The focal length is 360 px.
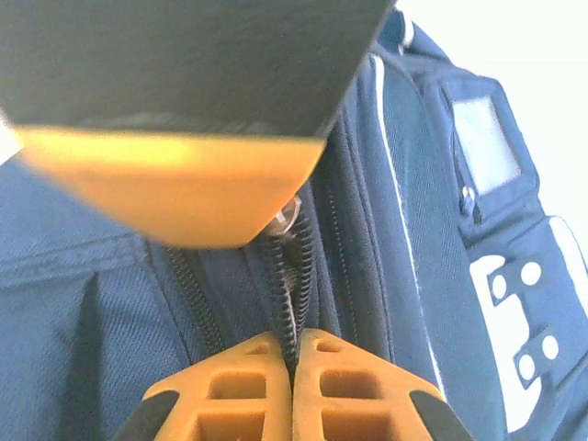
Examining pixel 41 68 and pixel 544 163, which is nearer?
pixel 41 68

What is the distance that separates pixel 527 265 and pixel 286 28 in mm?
308

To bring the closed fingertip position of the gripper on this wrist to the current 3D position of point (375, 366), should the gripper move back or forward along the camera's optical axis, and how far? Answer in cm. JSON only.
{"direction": "back", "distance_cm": 2.2}

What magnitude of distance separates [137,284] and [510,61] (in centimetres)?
60.6

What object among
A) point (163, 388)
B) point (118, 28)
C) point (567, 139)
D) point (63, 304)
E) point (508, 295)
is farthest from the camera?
point (567, 139)

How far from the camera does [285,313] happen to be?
0.265 ft

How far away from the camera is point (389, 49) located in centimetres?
25.5

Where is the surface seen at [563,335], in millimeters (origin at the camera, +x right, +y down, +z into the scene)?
(214, 92, 282)

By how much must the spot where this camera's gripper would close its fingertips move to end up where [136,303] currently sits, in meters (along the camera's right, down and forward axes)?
(-0.052, -0.006, 0.026)

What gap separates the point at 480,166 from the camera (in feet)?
0.90

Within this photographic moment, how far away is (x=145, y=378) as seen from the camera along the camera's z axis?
0.384ft

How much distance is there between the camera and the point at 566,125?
0.48m

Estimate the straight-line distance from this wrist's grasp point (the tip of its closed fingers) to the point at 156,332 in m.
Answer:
0.05

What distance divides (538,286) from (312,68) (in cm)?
31.4

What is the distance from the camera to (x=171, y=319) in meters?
0.12

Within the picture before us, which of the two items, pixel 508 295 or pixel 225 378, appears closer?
pixel 225 378

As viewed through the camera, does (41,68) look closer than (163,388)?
Yes

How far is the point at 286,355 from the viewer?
77 mm

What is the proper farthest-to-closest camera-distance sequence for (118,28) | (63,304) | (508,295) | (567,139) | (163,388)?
(567,139), (508,295), (63,304), (163,388), (118,28)

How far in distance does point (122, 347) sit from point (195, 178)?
9.8 centimetres

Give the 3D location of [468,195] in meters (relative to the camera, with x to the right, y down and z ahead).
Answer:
(0.126, -0.016, 0.257)

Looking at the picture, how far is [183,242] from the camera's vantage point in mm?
65

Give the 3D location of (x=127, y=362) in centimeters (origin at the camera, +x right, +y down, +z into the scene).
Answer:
(-5.4, 4.7, 11.7)

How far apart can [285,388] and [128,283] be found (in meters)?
0.08

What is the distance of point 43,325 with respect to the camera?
11.3cm

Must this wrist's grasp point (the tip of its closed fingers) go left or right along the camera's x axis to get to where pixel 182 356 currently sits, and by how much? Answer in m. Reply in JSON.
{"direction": "left", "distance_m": 0.037}
